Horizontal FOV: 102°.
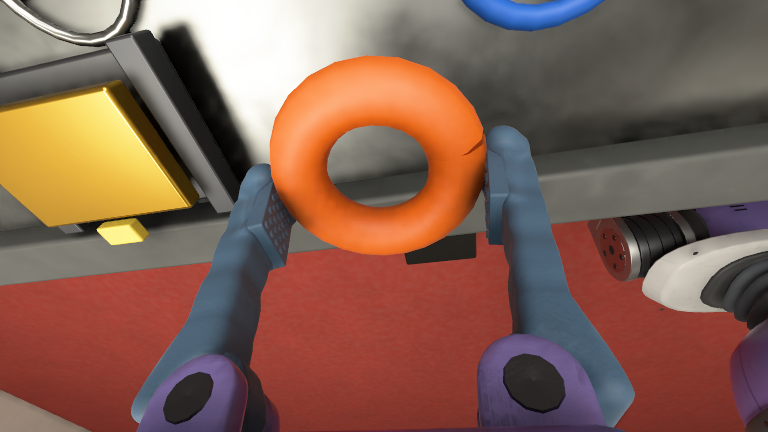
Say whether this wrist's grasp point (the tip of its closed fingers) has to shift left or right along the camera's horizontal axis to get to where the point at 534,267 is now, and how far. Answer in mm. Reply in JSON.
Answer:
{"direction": "right", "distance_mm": 36}

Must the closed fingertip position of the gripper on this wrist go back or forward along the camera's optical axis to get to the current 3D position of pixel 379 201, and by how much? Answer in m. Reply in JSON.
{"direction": "forward", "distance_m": 0.111}

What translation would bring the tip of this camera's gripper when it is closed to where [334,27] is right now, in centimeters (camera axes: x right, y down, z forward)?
(-3.1, -10.4, 6.7)

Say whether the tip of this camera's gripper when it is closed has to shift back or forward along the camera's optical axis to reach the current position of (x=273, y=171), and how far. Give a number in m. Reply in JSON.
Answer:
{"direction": "back", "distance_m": 0.018}

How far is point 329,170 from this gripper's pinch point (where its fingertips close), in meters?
0.144

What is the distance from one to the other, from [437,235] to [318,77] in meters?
0.074

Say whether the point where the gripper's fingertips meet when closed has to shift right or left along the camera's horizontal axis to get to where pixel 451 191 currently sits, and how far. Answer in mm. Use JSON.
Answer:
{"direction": "right", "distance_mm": 26}

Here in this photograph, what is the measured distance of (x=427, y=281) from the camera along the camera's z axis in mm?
1771

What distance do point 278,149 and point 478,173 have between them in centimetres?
7.1

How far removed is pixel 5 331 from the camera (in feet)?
7.539

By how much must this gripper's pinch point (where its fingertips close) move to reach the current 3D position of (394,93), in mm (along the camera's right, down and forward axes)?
(4, -20, -41)

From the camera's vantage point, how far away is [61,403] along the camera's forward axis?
10.393 feet

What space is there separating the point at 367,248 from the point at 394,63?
0.240 ft

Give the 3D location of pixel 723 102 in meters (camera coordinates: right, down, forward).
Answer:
(0.240, -0.080, 0.222)

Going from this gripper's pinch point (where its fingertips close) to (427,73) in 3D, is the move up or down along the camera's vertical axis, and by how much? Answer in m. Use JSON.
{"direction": "up", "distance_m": 0.027}

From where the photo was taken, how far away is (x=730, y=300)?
0.594 meters

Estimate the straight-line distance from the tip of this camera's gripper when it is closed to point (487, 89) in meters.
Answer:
0.136

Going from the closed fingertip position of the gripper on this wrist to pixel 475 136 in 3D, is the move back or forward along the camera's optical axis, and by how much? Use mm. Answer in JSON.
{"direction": "back", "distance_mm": 30}

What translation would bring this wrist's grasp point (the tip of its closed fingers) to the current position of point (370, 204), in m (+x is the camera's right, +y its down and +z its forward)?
(-0.009, 0.008, 0.112)

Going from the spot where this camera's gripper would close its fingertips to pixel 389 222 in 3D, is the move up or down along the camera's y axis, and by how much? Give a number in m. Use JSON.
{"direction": "down", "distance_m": 0.020}
